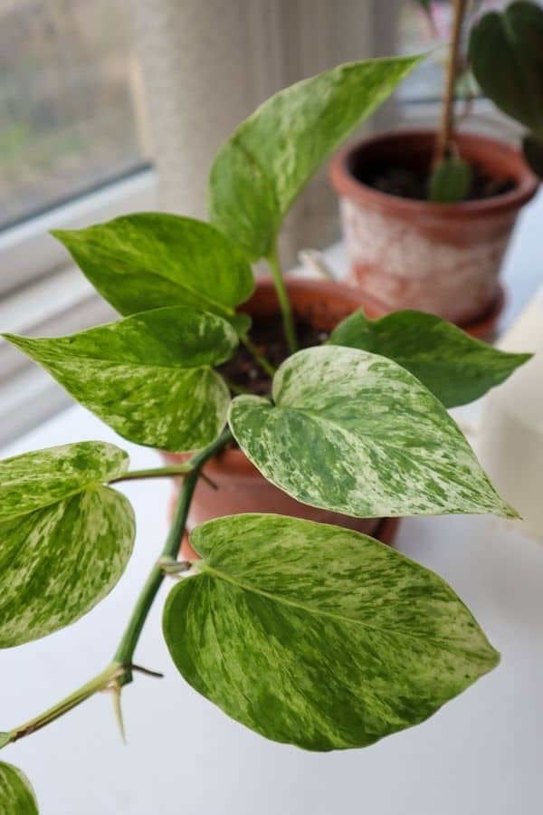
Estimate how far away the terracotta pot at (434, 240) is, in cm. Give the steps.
Opposite edges: (332, 185), (539, 185)
True size ≈ 19.9 cm
Size in pixels = 539 - 332 = 207 px
Focal length ≈ 750 px
Distance = focal length * true size / size in pixels = 750 * 19.9 / 207 = 72.1 cm
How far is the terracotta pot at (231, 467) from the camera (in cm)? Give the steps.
Opposite edges: (296, 277), (296, 518)
True size ≈ 15.1 cm
Size in pixels = 518 - 277 = 241 px
Distance = focal length * true size / size in pixels = 750 * 15.1 / 241 = 47.0 cm
